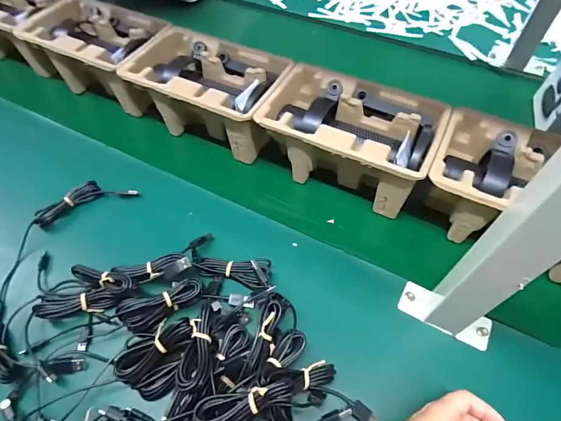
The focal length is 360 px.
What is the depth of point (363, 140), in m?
0.46
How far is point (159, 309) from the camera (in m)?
0.39
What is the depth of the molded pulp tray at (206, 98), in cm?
56.6
